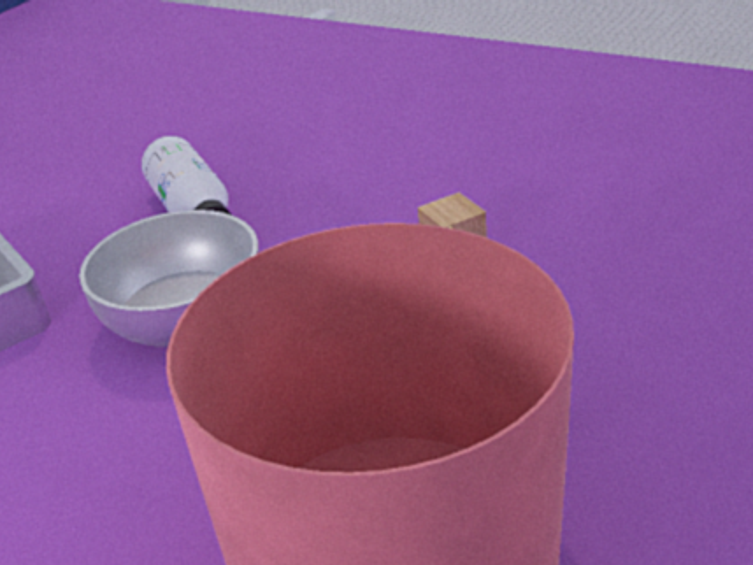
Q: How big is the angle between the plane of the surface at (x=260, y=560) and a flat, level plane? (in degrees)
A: 89°
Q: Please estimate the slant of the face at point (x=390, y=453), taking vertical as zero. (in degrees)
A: 90°
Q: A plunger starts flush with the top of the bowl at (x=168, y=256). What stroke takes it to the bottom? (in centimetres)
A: 4.1 centimeters
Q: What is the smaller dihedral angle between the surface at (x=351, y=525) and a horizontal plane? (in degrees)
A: 89°
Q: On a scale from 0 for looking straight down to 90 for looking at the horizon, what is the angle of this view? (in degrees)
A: 56°
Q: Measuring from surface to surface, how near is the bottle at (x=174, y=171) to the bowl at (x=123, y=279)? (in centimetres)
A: 1.8 centimeters
